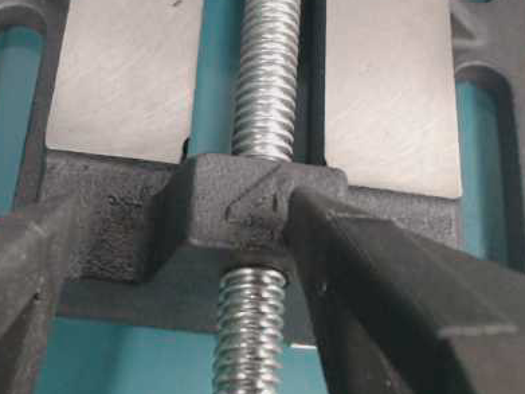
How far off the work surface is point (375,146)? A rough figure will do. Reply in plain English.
It's 3 centimetres up.

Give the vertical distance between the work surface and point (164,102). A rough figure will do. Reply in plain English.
It's 3 centimetres up.

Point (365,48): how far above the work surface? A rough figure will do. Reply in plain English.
It's 3 centimetres up.

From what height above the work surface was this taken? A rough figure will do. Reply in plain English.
It's 21 centimetres up.

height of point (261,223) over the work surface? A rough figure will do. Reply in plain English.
It's 6 centimetres up.

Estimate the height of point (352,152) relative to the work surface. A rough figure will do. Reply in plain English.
It's 3 centimetres up.

